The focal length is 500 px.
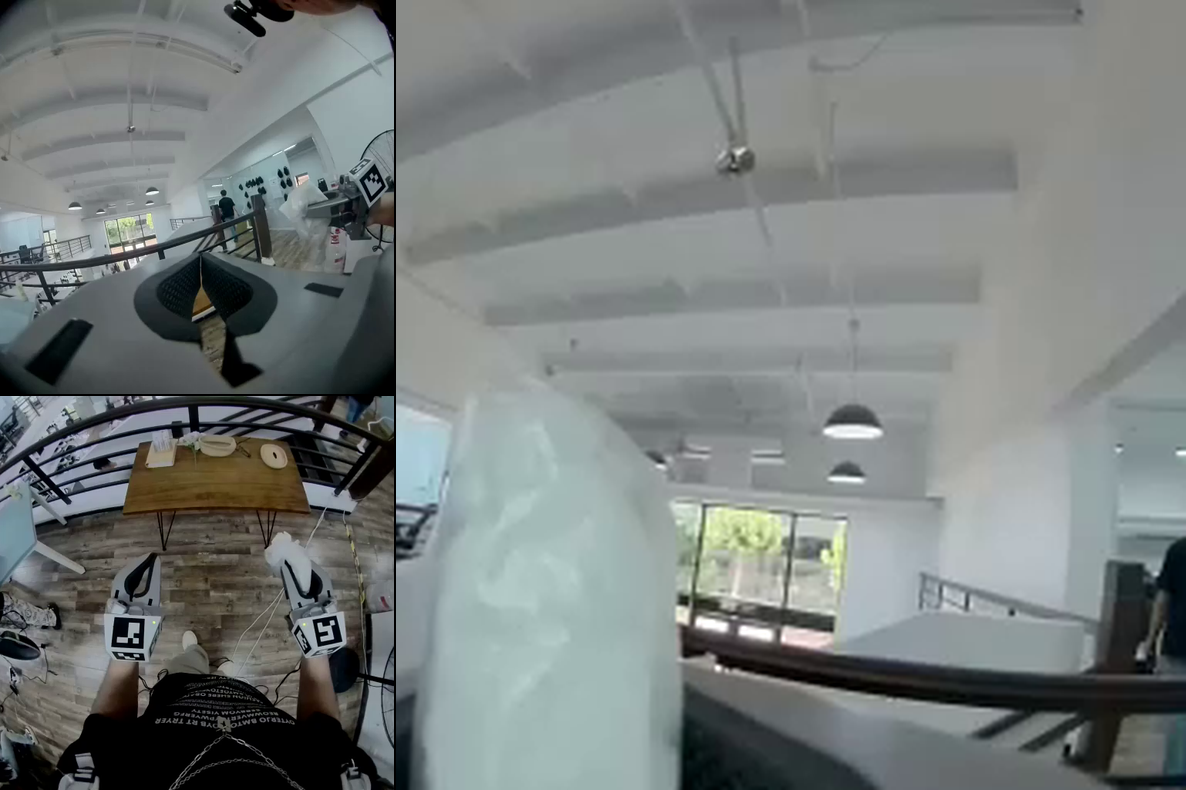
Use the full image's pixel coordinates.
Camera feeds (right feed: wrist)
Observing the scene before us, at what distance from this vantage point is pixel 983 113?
2.925 metres

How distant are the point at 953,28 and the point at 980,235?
2.164m

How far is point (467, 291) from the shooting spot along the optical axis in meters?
4.629

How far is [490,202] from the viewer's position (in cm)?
332.4

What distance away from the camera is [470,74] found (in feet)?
6.903

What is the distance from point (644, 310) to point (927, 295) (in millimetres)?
2665

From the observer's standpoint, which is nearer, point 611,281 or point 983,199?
point 983,199

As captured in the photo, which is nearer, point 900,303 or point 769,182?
point 769,182

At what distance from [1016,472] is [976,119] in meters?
2.468

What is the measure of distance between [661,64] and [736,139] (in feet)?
2.084

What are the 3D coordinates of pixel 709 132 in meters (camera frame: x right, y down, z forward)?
(-0.410, -1.661, 2.991)

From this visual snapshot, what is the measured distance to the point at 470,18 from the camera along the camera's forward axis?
177.5 centimetres

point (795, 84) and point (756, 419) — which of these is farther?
point (756, 419)

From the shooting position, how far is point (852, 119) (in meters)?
2.963

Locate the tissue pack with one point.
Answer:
[548,698]

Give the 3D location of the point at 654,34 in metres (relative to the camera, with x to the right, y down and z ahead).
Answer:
(-0.537, -1.837, 2.172)

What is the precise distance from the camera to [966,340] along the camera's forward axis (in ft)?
17.537

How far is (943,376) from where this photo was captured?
609.4 centimetres
